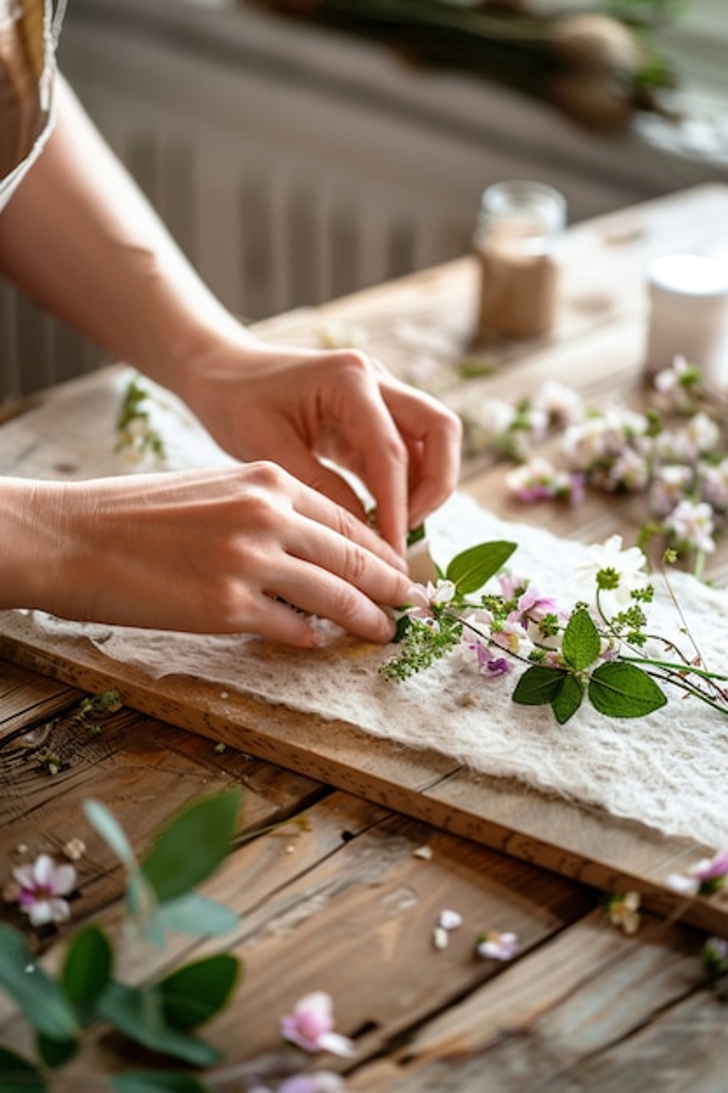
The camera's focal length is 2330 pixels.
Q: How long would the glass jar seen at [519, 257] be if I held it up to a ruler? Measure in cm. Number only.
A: 9.7
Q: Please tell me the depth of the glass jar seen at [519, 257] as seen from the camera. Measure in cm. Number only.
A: 144.0
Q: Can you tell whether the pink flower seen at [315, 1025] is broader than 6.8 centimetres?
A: No
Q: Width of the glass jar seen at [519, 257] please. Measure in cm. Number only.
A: 5.0
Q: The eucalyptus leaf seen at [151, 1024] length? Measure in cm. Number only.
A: 4.8
